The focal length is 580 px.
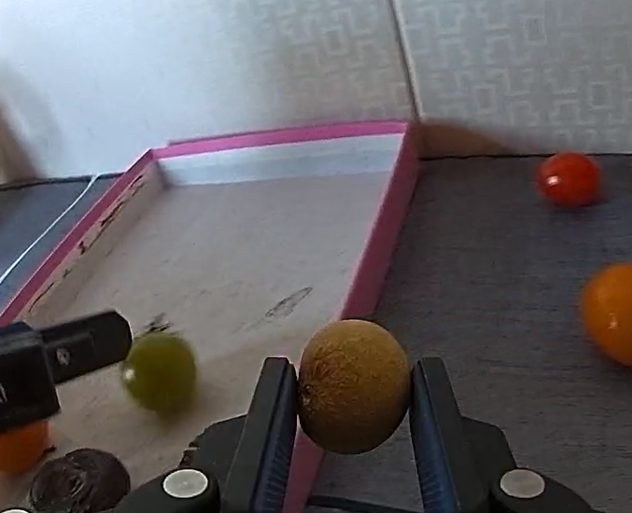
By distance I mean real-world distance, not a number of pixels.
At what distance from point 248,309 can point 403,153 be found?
10.9cm

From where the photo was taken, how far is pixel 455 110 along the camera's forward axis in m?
0.300

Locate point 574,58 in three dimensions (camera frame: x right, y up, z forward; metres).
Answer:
(0.128, 0.098, 0.253)

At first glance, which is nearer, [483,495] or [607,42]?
[483,495]

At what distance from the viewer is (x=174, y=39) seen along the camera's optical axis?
333mm

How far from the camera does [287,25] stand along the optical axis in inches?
11.87

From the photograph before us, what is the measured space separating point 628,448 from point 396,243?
5.79 inches

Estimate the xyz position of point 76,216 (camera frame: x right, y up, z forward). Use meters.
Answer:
(-0.180, 0.028, 0.405)

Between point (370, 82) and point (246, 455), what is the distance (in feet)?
0.843

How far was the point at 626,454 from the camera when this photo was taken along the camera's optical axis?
159 millimetres

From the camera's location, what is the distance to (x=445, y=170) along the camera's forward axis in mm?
311

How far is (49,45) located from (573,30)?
0.350 meters

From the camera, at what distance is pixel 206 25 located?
12.55 inches

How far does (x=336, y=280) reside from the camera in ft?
0.880

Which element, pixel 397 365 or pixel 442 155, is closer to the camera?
pixel 397 365

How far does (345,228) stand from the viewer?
0.296m

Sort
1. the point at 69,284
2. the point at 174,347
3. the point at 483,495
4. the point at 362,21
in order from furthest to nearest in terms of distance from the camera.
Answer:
the point at 69,284
the point at 362,21
the point at 174,347
the point at 483,495

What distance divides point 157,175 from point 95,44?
0.103 m

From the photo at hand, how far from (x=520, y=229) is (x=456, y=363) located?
0.082 metres

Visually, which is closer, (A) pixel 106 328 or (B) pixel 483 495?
(B) pixel 483 495

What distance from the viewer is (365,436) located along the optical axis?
0.111 m

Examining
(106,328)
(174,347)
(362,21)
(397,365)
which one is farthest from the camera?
(362,21)

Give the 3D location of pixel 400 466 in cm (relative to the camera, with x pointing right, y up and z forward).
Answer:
(2.7, -7.1, 18.3)
